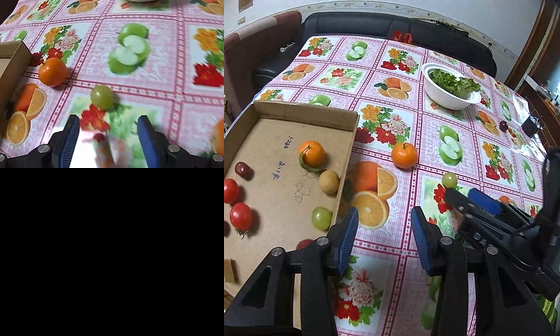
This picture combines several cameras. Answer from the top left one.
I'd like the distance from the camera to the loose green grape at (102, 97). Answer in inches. About 5.7 inches.
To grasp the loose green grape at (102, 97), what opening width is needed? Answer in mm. Around 22 millimeters, I'd say.
